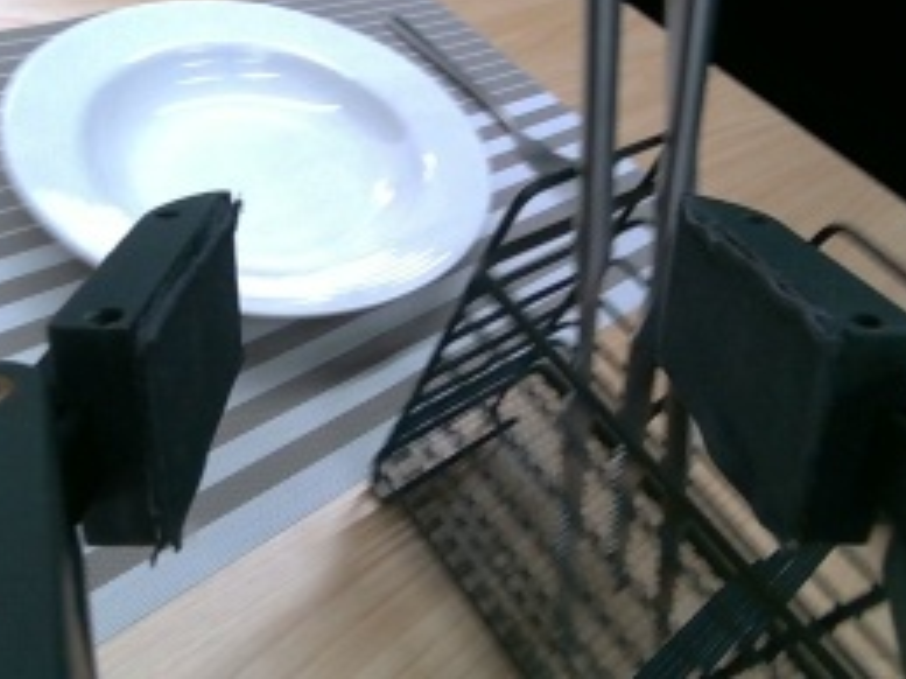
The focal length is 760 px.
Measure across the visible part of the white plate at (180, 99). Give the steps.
True size: about 20.4 cm
Edges: (16, 77), (477, 231)
Size in pixels = sqrt((477 - 16)^2 + (231 - 77)^2) = 486 px
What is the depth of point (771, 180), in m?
0.488
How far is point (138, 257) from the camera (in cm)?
8.5
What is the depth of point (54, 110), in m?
0.315
